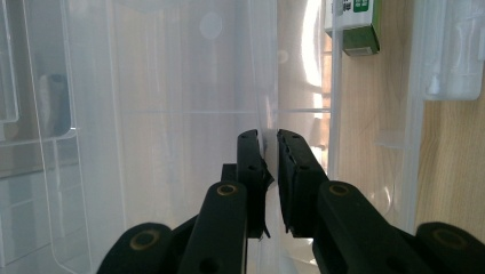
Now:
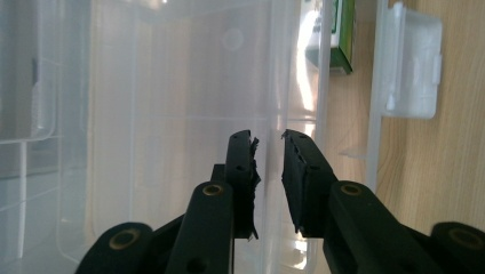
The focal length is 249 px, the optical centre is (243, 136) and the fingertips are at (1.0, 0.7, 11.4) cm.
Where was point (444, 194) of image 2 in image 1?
[483, 179]
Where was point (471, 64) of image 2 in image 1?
out of view
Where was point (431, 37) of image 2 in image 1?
[477, 5]
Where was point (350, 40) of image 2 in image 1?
[379, 16]
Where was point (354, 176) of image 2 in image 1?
[382, 166]
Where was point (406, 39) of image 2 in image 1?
[449, 11]
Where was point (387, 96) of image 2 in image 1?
[430, 78]
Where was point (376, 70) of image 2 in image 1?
[416, 50]
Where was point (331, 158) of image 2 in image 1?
[356, 144]
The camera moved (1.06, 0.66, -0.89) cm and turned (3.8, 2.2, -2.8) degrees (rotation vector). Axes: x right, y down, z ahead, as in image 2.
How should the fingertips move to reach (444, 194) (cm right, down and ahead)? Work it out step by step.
In image 1: (483, 179)
Lens distortion: small
With the camera's turn undone = (483, 179) rotated by (-3.8, -2.2, 2.8) degrees = (466, 206)
Disparity in x = 466 - 444 = 22 px
Pixels from centre = 466 - 243 = 223 px
Depth = (focal length · move right - pixels from centre · move ahead) / disparity = (249 · 1.06 - 223 · (-0.89)) / 22 = (263.94 - (-198.47)) / 22 = 462.41 / 22 = 21.0 cm
Right of the camera ≈ 17.2 cm
Down from the camera ≈ 5.0 cm
From the fingertips = (right, down, depth) - fingertips = (17.2, 5.0, 21.0) - (1.0, 0.7, 11.4) = (16.2, 4.3, 9.6) cm
Between the fingers? no
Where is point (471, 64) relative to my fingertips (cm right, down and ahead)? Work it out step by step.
In image 1: out of view, so can't triangulate
Depth by eye ≈ 20.2 cm
Right of the camera ≈ 18.7 cm
Down from the camera ≈ -5.9 cm
From the fingertips = (right, down, depth) - fingertips = (18.7, -5.9, 20.2) - (1.0, 0.7, 11.4) = (17.7, -6.6, 8.8) cm
Between the fingers? no
